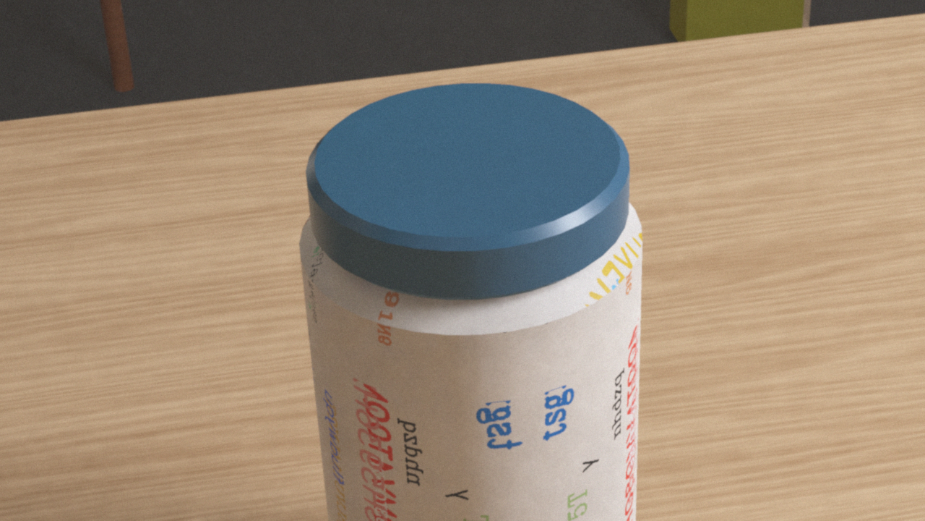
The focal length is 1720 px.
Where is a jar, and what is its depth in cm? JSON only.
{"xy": [474, 309], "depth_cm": 34.5}
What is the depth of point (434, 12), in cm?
263.6
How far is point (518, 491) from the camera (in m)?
0.367
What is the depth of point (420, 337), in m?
0.346
